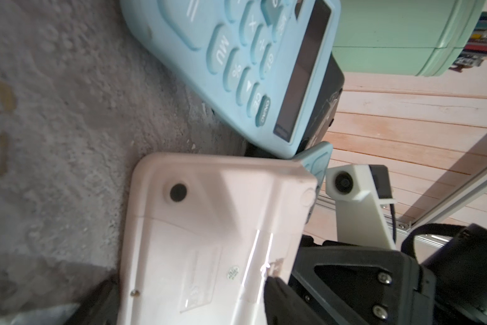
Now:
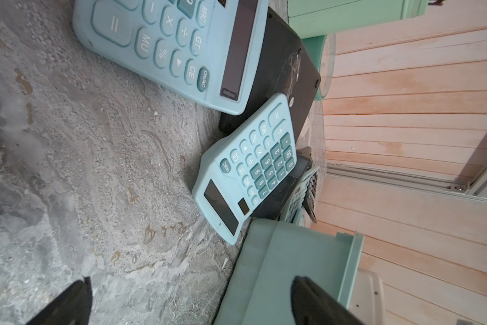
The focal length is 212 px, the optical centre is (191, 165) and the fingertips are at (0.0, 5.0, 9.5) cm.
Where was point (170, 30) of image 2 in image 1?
[249, 38]
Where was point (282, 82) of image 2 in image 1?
[317, 122]
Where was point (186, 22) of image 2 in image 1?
[265, 31]
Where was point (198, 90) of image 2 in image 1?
[255, 125]
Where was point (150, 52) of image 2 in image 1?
[223, 65]
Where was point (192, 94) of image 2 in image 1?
[248, 129]
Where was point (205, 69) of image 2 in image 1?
[268, 98]
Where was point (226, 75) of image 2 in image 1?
[282, 109]
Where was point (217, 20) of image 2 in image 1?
[288, 37]
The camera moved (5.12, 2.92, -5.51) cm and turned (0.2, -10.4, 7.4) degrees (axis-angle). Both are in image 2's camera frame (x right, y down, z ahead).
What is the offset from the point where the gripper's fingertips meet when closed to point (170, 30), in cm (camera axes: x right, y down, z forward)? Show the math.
Match in image 1: (249, 38)
Lens distortion: small
With the camera's turn undone = (249, 38) rotated by (-0.2, 10.4, -7.4) degrees = (274, 22)
Shift in x = 274 − 170 = 104 px
Pixels from centre = 274 − 191 = 83 px
Depth = (focal length × move right − pixels from centre × move ahead) / shift = (212 × 5.12 − 83 × (-5.51)) / 104 = (1085.44 − (-457.33)) / 104 = 1542.77 / 104 = 14.8 cm
Right of the camera ≈ -1.5 cm
Down from the camera ≈ -8.8 cm
Offset = (right, down, depth) − fingertips = (-1.5, -8.8, 14.8) − (0.0, 5.0, 9.5) = (-1.5, -13.8, 5.3) cm
Between the fingers? no
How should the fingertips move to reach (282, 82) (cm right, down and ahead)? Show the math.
Match in image 1: (317, 122)
Lens distortion: small
With the camera's turn undone = (317, 122) rotated by (-0.2, 10.4, -7.4) degrees = (368, 96)
Shift in x = 368 − 282 = 86 px
Pixels from centre = 368 − 191 = 177 px
Depth = (focal length × move right − pixels from centre × move ahead) / shift = (212 × 5.12 − 177 × (-5.51)) / 86 = (1085.44 − (-975.27)) / 86 = 2060.71 / 86 = 24.0 cm
Right of the camera ≈ 10.4 cm
Down from the camera ≈ -8.9 cm
Offset = (right, down, depth) − fingertips = (10.4, -8.9, 24.0) − (0.0, 5.0, 9.5) = (10.4, -13.9, 14.5) cm
Between the fingers? no
